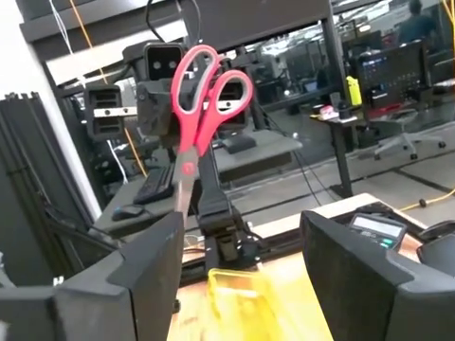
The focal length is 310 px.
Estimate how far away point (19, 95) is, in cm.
289.4
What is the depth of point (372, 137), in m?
3.619
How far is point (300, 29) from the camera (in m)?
3.515
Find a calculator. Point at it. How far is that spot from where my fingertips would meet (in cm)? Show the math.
Where the fingertips would meet: at (246, 222), depth: about 10.9 cm
Calculator: at (377, 227), depth: about 61.3 cm
Ahead = object depth - fingertip depth = 61.3 - 10.9 = 50.4 cm
Right of the fingertips: about 31.4 cm
Down from the fingertips: about 9.7 cm
Distance = sqrt(ahead^2 + right^2 + down^2) = sqrt(50.4^2 + 31.4^2 + 9.7^2) = 60.2 cm
